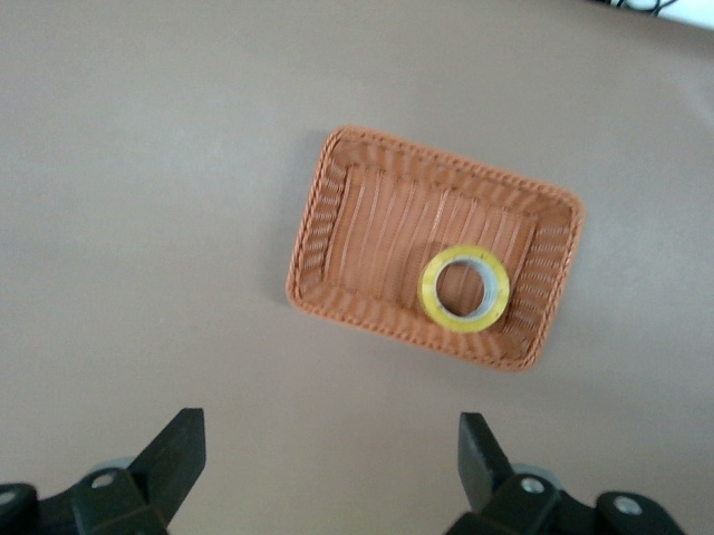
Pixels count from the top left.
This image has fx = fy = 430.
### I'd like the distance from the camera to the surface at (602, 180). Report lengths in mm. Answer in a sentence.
In this image, the depth of the surface at (602, 180) is roughly 601 mm.

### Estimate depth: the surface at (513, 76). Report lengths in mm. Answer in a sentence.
Measured from the camera, the surface at (513, 76) is 587 mm away.

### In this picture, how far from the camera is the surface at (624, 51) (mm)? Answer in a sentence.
The distance from the camera to the surface at (624, 51) is 582 mm.

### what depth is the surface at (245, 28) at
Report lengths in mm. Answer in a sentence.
In camera coordinates, the surface at (245, 28) has a depth of 584 mm.

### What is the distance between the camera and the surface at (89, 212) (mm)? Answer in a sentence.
The camera is separated from the surface at (89, 212) by 611 mm.

